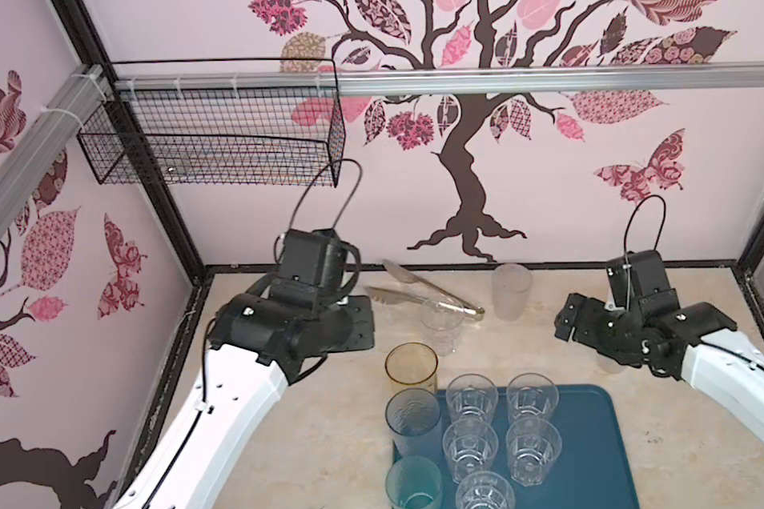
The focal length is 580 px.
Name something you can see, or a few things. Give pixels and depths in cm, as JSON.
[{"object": "clear glass near pink", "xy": [470, 397], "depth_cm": 97.8}, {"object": "clear glass back tall", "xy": [512, 282], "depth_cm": 111.2}, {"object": "clear tumbler glass", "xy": [529, 443], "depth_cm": 94.9}, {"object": "amber yellow tall glass", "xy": [408, 363], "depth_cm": 91.7}, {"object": "clear glass", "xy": [442, 325], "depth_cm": 112.4}, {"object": "green plastic cup", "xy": [413, 482], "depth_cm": 86.6}]
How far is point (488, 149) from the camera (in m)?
1.075
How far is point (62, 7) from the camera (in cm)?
81.9
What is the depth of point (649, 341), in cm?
63.3
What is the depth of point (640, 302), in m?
0.665
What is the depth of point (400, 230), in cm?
121.2
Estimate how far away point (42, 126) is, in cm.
78.1
